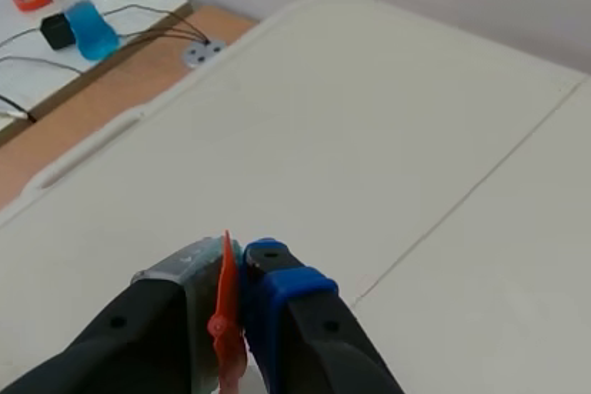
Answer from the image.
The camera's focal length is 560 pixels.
Rotate the picture 90 degrees clockwise: which edge, top or bottom, is the blue liquid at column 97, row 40 now closer to?
=> top
If I push the blue liquid from its left side, will it move away from the centre or toward the centre of the photo?
=> toward the centre
